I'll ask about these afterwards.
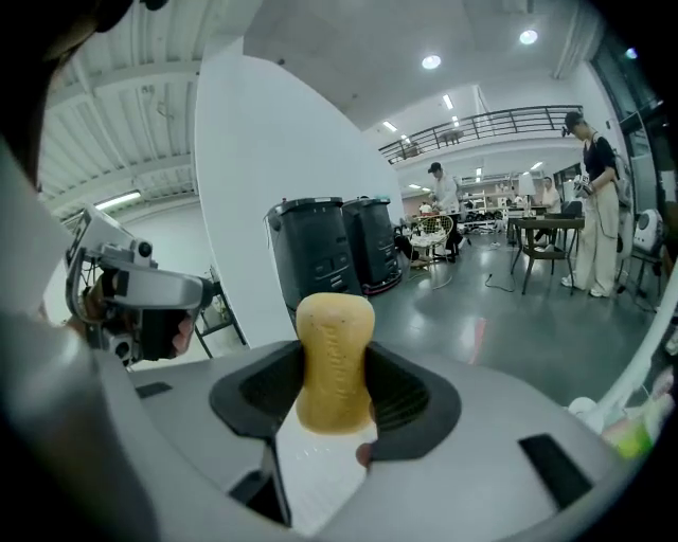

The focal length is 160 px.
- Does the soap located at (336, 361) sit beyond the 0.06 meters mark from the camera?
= Yes
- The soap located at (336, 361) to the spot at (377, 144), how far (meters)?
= 7.31
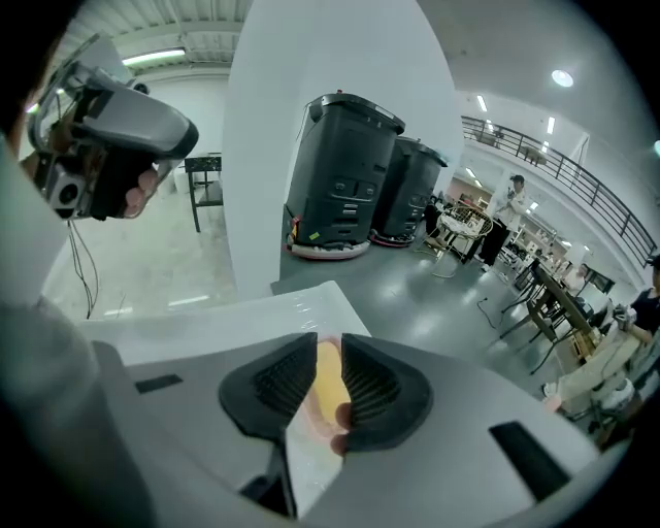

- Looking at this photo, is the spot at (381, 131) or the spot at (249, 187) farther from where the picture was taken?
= spot at (381, 131)
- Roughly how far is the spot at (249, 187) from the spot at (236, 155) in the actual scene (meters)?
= 0.12
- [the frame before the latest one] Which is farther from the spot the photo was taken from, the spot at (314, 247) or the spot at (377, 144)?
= spot at (377, 144)
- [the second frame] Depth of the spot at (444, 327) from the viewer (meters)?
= 0.91
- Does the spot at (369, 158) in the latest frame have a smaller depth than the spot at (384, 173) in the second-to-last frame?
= Yes
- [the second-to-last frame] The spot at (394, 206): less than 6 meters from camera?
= Yes
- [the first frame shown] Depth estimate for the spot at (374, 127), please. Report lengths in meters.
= 4.87
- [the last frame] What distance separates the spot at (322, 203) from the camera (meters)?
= 0.89
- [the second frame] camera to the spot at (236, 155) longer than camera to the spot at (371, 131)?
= No
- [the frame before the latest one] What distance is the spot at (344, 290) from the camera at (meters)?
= 1.27
